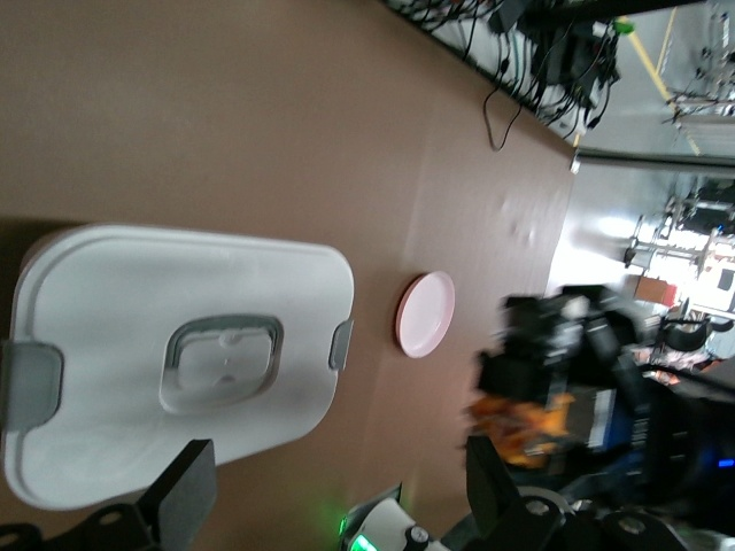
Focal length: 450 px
**Question:** Suppose two grippers wait at opposite side edges of the image. Which one, right or left, has the longer reach to the switch at pixel (521, 419)?
**Answer:** left

**Question:** To move the switch at pixel (521, 419) farther from the frame's centre, would a left or right pan of the camera help?
**Answer:** left

